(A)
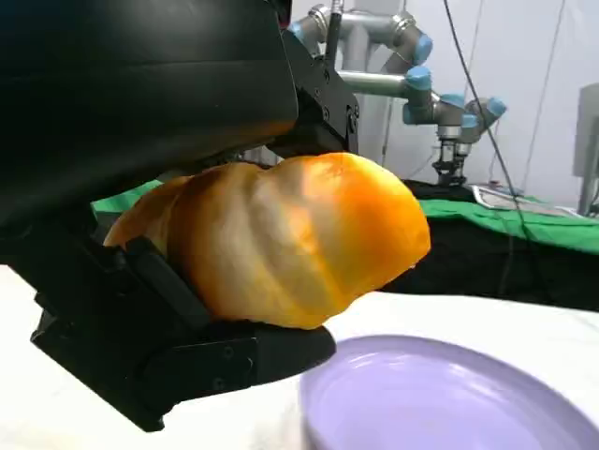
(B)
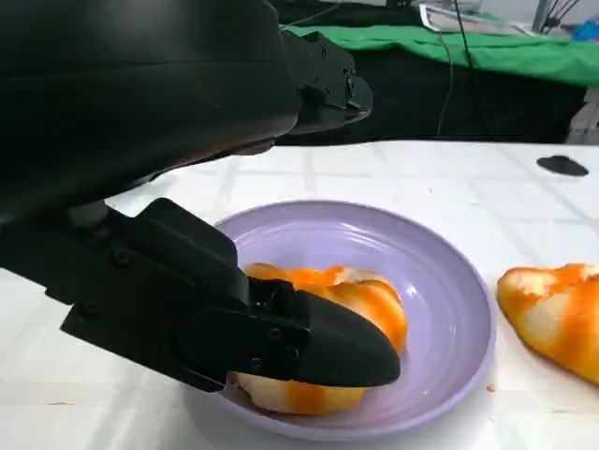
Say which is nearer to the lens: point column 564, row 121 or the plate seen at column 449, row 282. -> the plate seen at column 449, row 282
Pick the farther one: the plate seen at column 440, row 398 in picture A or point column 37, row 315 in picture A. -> point column 37, row 315 in picture A
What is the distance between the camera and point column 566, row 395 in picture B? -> 194 mm
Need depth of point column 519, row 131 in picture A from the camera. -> 1816 mm
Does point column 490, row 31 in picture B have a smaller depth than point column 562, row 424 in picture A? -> no
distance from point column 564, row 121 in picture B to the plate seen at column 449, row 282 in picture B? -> 692 mm
